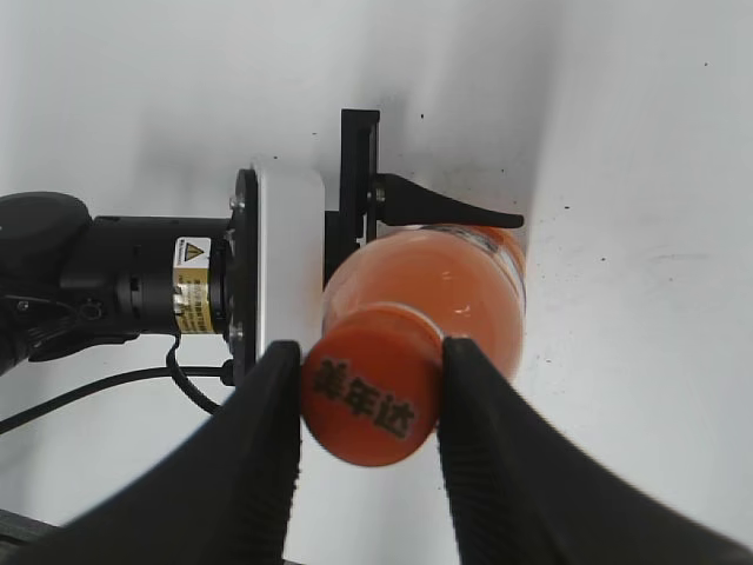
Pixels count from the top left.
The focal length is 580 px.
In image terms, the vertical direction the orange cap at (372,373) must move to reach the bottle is up.
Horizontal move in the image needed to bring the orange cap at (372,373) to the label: left.
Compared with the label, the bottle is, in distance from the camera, closer.
